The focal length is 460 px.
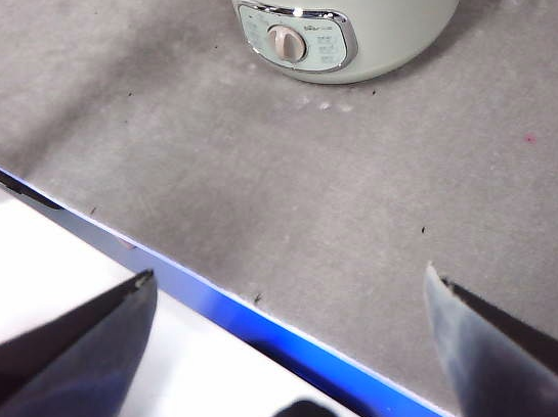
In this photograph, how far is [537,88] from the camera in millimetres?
435

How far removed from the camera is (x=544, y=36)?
457 mm

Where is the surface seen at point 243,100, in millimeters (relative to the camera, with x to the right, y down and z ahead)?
(-41, -123, 524)

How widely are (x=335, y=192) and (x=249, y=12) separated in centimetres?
18.9

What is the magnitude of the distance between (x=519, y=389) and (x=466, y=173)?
358 millimetres

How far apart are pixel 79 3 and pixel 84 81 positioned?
6.32 inches

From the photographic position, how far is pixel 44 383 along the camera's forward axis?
0.268ft

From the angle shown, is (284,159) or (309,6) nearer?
(309,6)

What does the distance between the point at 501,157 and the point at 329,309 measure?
20.9cm

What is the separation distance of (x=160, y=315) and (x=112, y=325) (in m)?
0.35

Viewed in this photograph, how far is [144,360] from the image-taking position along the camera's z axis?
1.387 feet

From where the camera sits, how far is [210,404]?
39.2cm

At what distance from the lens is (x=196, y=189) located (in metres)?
0.49

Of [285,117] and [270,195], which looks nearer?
[270,195]

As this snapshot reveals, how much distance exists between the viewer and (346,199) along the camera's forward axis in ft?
1.44

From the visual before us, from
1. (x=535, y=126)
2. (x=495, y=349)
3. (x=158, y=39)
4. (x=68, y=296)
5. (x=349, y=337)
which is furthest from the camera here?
(x=158, y=39)

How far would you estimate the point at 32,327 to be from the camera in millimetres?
468

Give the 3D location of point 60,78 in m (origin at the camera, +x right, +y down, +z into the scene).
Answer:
(-0.286, -0.172, 0.617)

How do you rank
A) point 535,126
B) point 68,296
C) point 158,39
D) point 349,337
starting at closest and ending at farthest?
point 349,337
point 535,126
point 68,296
point 158,39

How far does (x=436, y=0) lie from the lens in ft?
1.38

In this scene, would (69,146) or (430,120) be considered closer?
(430,120)

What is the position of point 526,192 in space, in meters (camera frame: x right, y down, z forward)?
(0.217, -0.014, 0.396)

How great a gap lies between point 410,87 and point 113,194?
33.9 centimetres
